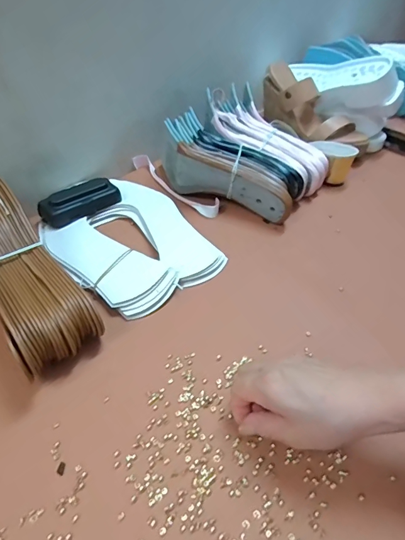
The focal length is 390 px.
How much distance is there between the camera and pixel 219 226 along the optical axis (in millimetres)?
531

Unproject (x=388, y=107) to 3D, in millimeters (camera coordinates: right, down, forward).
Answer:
(317, -276, 664)

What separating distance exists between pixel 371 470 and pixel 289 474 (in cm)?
6.8

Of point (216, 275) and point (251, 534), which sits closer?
point (251, 534)

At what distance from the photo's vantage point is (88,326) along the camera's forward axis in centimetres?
36.9

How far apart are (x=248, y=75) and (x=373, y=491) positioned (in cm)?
130.9

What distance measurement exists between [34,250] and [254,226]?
11.28 inches

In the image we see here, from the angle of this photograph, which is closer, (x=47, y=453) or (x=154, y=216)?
(x=47, y=453)

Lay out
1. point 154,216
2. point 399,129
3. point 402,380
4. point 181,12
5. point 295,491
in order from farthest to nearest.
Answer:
1. point 181,12
2. point 399,129
3. point 154,216
4. point 295,491
5. point 402,380

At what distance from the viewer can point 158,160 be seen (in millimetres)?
646

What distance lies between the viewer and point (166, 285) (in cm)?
43.9

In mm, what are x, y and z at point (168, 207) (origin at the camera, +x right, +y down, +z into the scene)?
(-47, -87, 541)

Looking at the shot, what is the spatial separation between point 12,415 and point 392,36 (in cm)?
142.2

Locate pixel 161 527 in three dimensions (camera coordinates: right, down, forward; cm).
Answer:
(-3.0, 18.6, 28.1)

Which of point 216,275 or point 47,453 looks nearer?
point 47,453

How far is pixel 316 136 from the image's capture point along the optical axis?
26.95 inches

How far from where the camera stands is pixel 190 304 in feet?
1.44

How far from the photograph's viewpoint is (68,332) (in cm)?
35.5

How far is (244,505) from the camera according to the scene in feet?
0.97

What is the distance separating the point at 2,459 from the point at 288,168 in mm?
474

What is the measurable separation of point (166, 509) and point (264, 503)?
75 mm

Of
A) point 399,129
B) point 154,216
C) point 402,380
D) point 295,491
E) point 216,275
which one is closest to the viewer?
point 402,380

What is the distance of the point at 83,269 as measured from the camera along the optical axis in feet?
1.49
